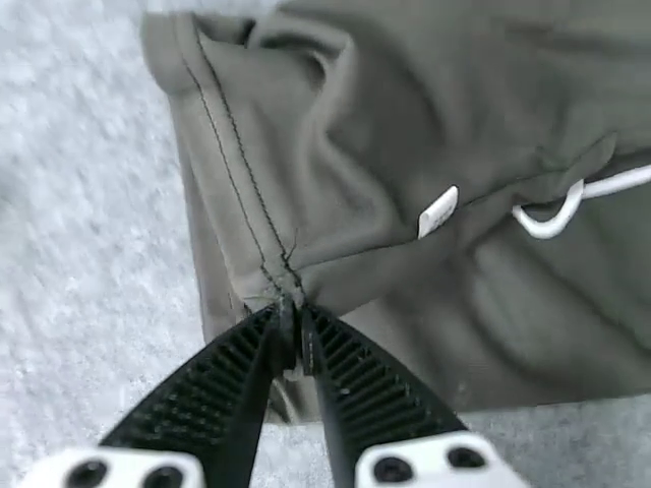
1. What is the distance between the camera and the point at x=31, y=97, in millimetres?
191 millimetres
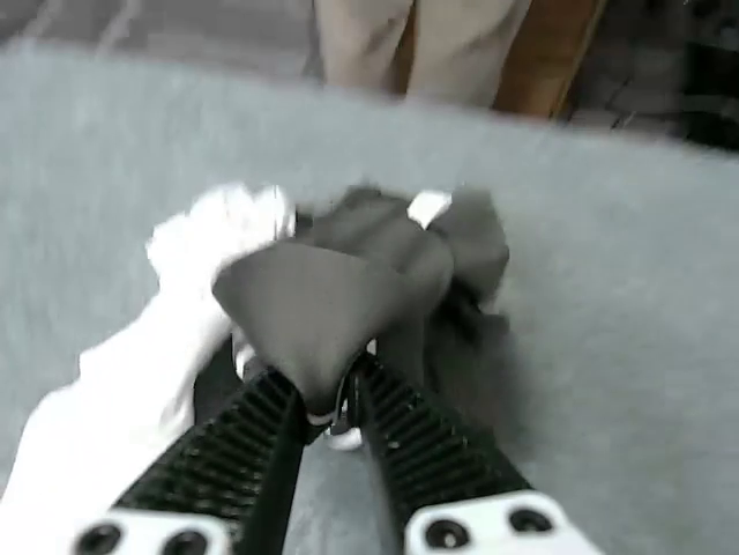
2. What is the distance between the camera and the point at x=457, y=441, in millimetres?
95 millimetres
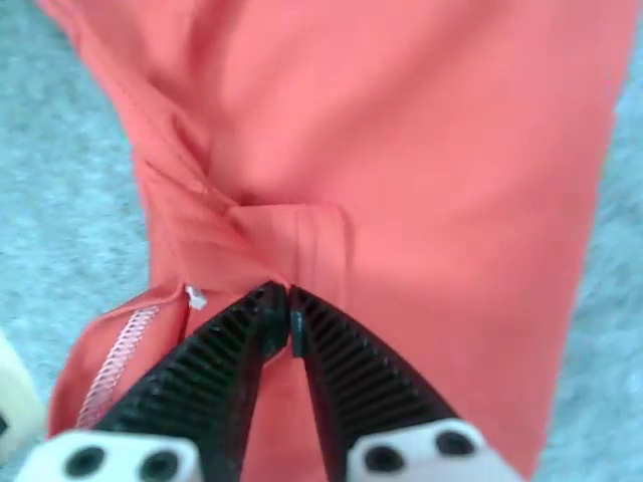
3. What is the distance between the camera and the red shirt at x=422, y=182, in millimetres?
133 millimetres
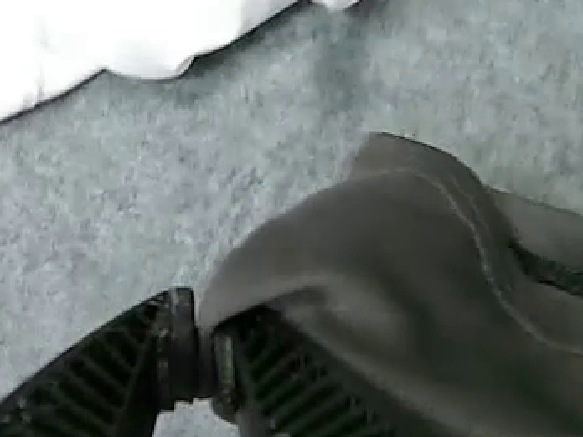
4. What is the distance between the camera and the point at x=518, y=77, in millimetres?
326 millimetres
